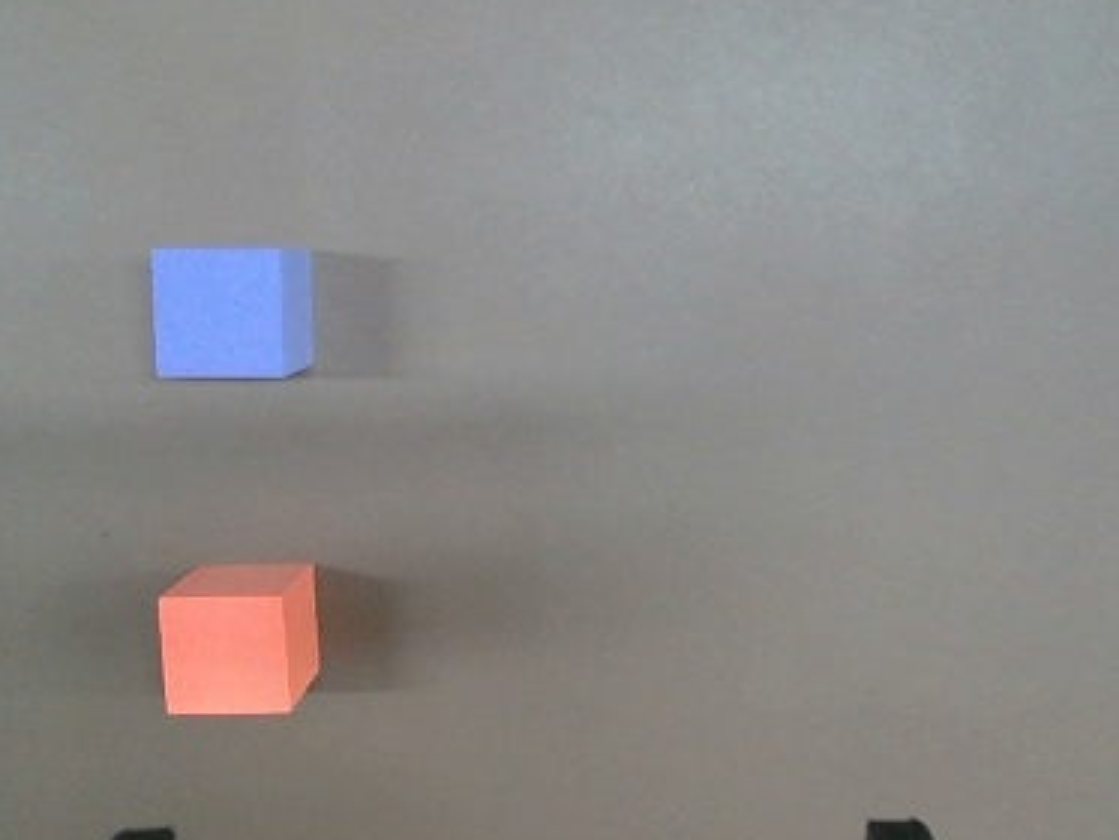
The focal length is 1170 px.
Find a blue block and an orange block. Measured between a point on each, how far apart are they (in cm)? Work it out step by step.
Blue block: at (229, 304), depth ≈ 53.6 cm
Orange block: at (238, 625), depth ≈ 56.2 cm
Difference in the image plane ≈ 15.3 cm
Depth difference = 56.2 - 53.6 = 2.6 cm
Total distance = sqrt(difference in the image plane^2 + depth difference^2) = sqrt(15.3^2 + 2.6^2) = 15.5 cm
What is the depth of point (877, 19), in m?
0.574
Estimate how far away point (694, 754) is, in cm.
63.7
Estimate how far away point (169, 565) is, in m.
0.624
